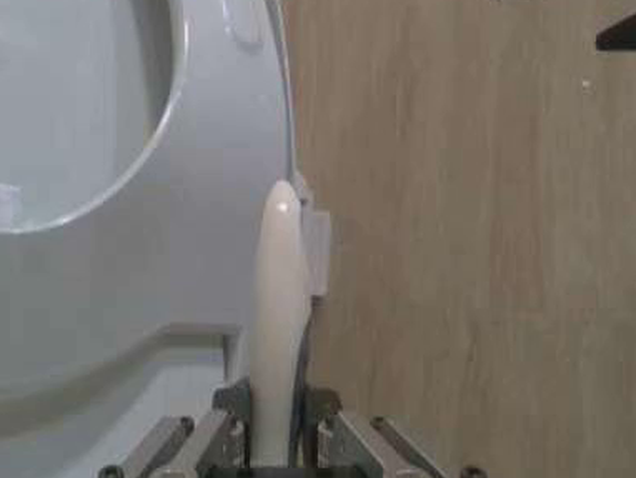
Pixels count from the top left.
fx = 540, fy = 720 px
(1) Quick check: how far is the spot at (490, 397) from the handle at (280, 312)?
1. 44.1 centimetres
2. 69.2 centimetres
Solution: 1. 44.1 centimetres
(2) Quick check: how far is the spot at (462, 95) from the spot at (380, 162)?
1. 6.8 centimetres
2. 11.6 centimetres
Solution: 2. 11.6 centimetres
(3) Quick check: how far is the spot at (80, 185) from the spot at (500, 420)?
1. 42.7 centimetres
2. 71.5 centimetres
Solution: 1. 42.7 centimetres
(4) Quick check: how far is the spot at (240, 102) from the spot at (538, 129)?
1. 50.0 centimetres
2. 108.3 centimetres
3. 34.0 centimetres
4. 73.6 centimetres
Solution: 3. 34.0 centimetres
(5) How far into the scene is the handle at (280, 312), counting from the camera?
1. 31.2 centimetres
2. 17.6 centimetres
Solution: 2. 17.6 centimetres
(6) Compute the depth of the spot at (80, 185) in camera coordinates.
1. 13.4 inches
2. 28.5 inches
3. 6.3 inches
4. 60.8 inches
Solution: 1. 13.4 inches
